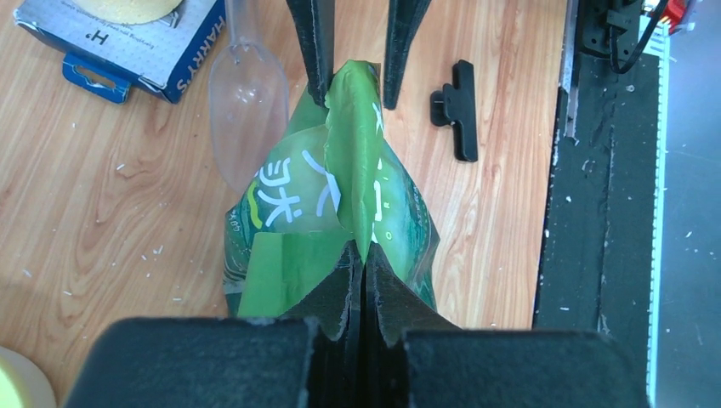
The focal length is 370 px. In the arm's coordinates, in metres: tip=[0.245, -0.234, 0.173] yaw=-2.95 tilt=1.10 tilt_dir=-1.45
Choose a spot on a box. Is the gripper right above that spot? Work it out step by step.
Box: pixel (149, 55)
Going straight down, the gripper lands at: (337, 267)
Error right in the image ≈ -0.149 m
Error up in the image ≈ 0.155 m
Image right, in the arm's axes = (cos(yaw), sin(yaw)) = (cos(-2.95), sin(-2.95)) = (-0.982, -0.190)
Image up, in the arm's axes = (-sin(yaw), cos(yaw)) = (0.190, -0.982)
Move = error right * image right + error up * image up = -0.149 * (-0.982, -0.190) + 0.155 * (0.190, -0.982) = (0.176, -0.124) m
Goal = tip + move = (0.245, -0.234) + (0.176, -0.124) = (0.421, -0.358) m
Distance to move = sqrt(0.176^2 + (-0.124)^2) = 0.215 m
Lined up (within 0.02 m)? 0.215 >= 0.02, so no
